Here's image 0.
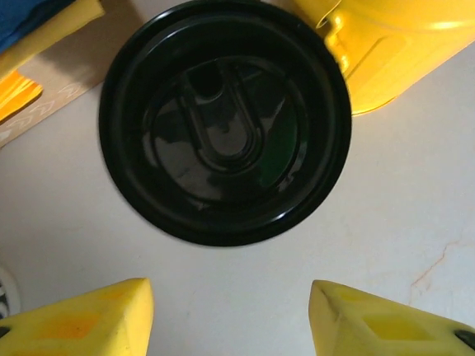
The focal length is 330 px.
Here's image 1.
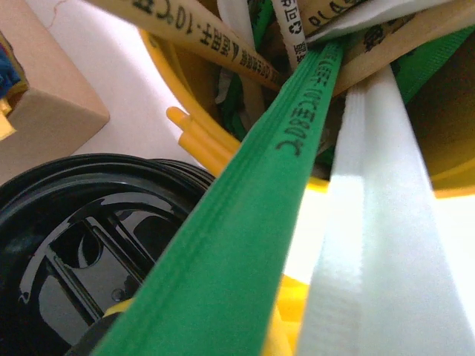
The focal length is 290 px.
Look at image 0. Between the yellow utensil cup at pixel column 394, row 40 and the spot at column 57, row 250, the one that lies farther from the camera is the spot at column 57, row 250.
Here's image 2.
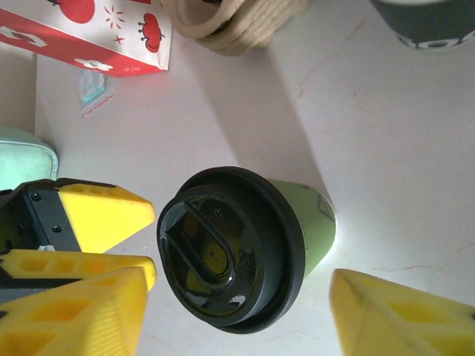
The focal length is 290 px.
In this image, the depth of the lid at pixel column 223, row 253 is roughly 0.145 m.
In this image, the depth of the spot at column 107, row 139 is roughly 0.417 m.
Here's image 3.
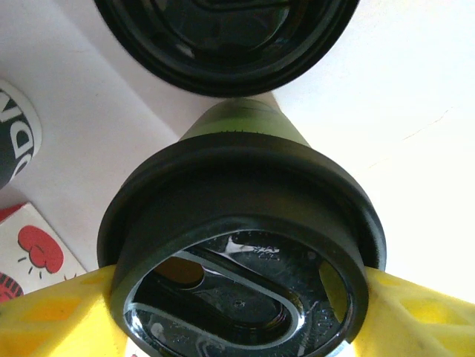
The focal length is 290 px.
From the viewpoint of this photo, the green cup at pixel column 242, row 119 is 0.117 m away.
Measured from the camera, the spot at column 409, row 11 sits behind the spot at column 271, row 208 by 0.083 m.
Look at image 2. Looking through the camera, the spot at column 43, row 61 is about 0.541 m away.
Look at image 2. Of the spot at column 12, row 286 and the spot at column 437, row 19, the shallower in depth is the spot at column 12, row 286.
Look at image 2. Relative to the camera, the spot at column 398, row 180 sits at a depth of 0.204 m.
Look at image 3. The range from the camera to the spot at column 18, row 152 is 0.162 m.
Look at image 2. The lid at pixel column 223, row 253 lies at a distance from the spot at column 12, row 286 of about 0.087 m.
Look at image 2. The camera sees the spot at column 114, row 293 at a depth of 0.073 m.
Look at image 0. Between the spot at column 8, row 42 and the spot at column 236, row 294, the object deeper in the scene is the spot at column 236, row 294.
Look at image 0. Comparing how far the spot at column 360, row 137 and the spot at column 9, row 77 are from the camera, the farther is the spot at column 360, row 137.
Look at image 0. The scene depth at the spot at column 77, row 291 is 0.188 m.
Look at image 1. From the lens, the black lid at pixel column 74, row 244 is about 0.096 m away.
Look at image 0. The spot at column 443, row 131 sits 0.188 m from the camera.
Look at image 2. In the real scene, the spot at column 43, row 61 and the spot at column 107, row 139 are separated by 0.269 m, point to point.
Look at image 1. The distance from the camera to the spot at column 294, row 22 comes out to 0.076 m.
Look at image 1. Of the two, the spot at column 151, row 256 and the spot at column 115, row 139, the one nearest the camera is the spot at column 151, row 256.
